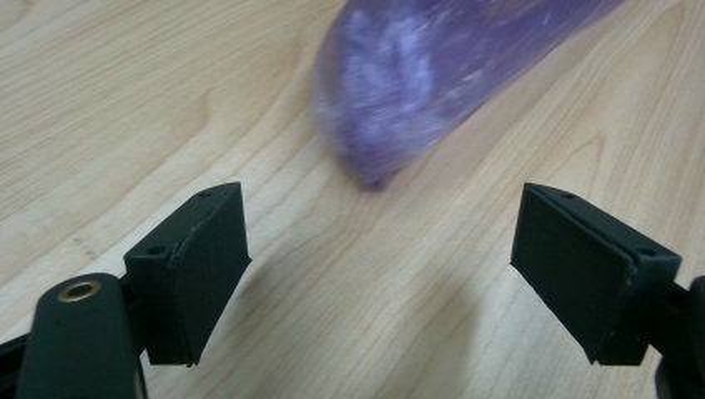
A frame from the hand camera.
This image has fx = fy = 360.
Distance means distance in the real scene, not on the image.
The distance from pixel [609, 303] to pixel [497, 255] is 2.2 inches.
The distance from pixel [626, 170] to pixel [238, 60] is 6.6 inches.
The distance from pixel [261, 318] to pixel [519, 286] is 3.2 inches.
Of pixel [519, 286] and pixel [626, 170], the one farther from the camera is pixel [626, 170].
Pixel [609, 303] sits 2.6 inches from the camera.
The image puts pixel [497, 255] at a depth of 4.8 inches.
